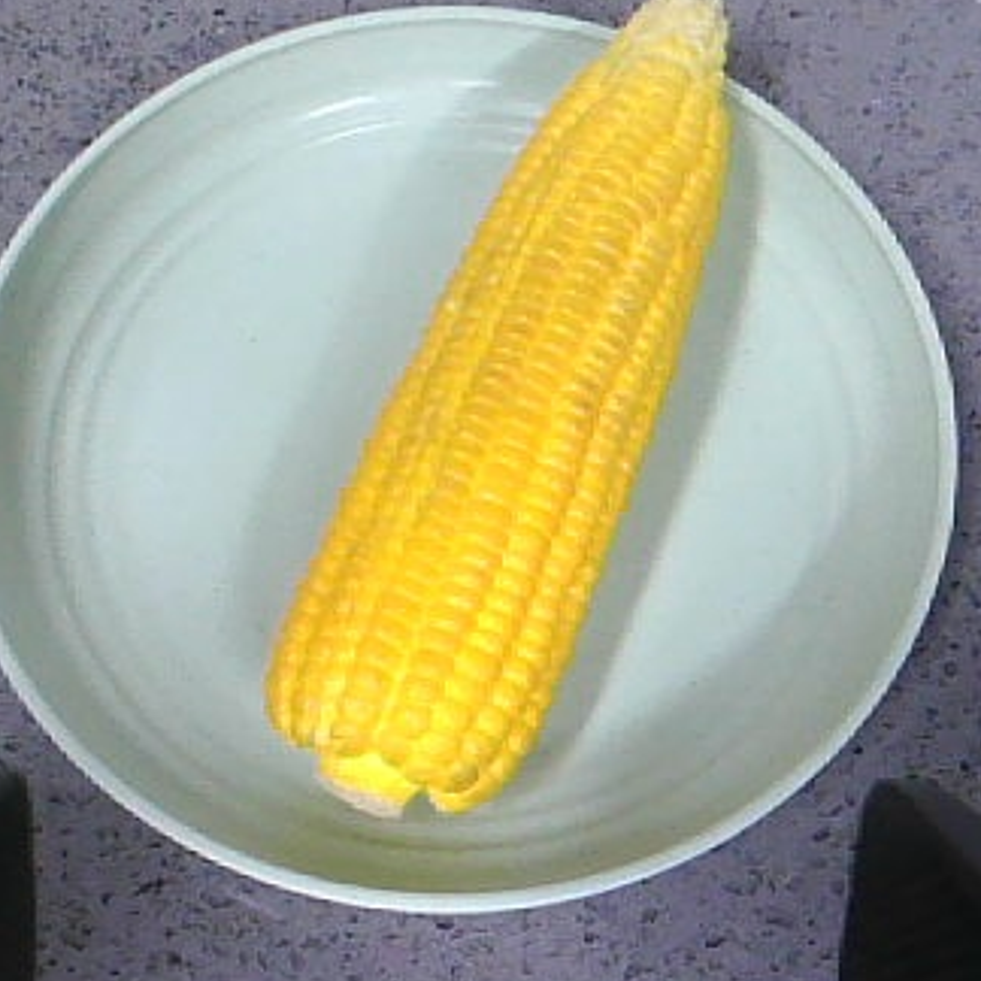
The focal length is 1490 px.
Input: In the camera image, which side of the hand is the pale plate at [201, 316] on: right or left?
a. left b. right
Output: a
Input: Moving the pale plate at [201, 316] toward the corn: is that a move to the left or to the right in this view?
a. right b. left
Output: a
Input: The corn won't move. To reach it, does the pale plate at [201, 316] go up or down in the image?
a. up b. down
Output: b
